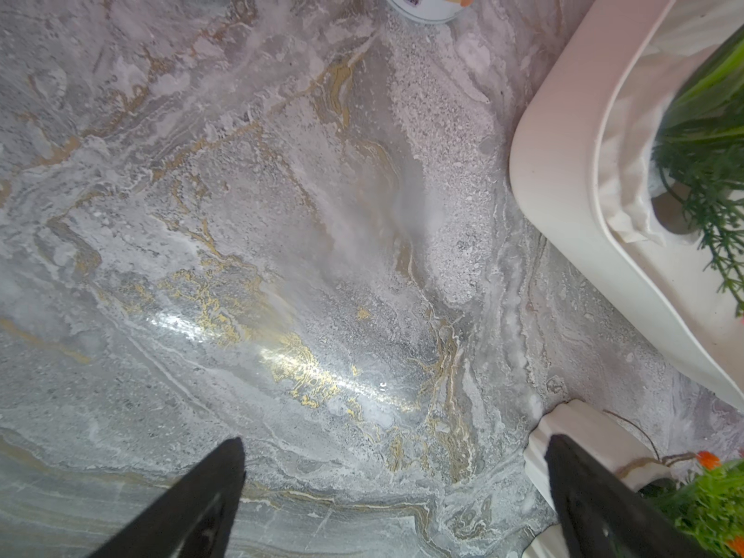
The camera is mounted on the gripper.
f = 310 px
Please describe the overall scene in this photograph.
The photograph looks down on a glossy, grey marble-patterned surface with gold veining and bright light reflections. A white container with rounded corners stands at the upper right with greenery inside it, and a smaller ribbed white holder with green foliage and orange accents is at the lower right. Two dark gripper fingers are visible along the bottom edge.
After going 19 cm forward, am I still short of the point located at (558, 184)?
No.
From what the wrist cam shows, up or down to be dead-on the point located at (558, 184)?
up
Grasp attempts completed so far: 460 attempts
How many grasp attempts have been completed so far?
A total of 460 grasp attempts have been completed so far.
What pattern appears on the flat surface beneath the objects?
Marble-like swirls with gold veins
The point located at (558, 184), relative to the gripper: left side or right side?
right
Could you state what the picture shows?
The picture shows a marbled grey surface with a white container and greenery on the right, viewed from above a gripper's two dark fingers.
